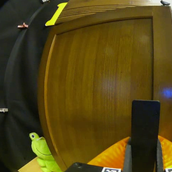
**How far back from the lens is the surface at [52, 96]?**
approx. 25.3 cm

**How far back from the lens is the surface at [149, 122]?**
approx. 10.6 cm

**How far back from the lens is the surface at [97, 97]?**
approx. 18.9 cm

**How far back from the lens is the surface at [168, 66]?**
approx. 12.6 cm

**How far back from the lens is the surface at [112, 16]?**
approx. 18.1 cm

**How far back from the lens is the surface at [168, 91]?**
approx. 12.2 cm

